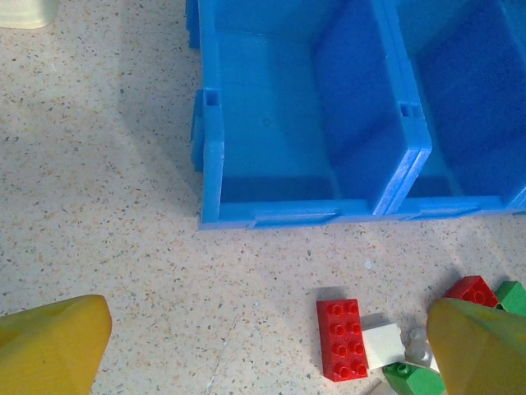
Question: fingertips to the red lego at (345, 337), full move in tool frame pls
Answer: 6.6 cm right / 15.6 cm down / 12.0 cm forward

